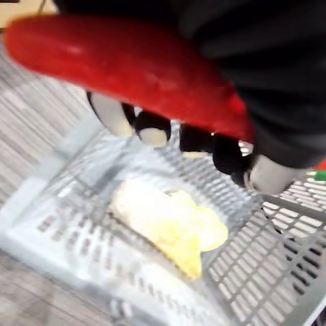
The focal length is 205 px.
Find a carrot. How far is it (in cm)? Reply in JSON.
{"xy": [127, 68], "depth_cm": 6.7}
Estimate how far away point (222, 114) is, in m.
0.082
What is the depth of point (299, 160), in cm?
7.7
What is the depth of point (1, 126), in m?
0.520
